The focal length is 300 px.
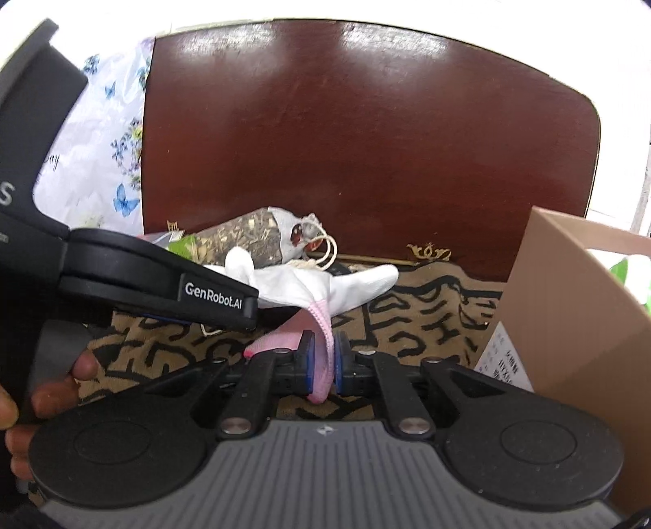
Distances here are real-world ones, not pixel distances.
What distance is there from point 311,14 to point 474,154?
21.2cm

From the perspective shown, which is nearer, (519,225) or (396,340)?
(396,340)

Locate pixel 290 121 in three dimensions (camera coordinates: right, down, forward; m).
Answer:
(-0.031, -0.126, 0.246)

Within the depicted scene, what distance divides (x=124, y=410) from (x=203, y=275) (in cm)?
5.5

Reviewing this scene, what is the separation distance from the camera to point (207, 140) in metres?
0.255

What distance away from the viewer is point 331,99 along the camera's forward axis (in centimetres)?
23.6

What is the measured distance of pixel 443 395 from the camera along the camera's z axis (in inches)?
2.62

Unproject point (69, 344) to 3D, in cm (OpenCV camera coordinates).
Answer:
(-9.9, 3.1, 8.3)

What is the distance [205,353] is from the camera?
0.185 meters

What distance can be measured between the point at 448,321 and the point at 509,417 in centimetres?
16.4

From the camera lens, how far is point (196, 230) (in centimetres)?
29.6

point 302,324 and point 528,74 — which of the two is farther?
point 528,74

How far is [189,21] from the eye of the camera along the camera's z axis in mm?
222

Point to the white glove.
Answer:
[325,285]

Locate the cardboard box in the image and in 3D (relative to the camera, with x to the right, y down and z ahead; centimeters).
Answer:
(570,309), at (8.7, 1.6, 8.2)

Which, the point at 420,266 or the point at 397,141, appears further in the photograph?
the point at 420,266

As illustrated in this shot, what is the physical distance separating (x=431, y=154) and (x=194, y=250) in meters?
0.216

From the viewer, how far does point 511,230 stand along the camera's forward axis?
0.274 metres

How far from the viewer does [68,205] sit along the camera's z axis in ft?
0.941

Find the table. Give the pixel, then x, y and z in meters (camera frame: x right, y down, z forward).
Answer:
(427, 321), at (0.078, 0.043, 0.220)
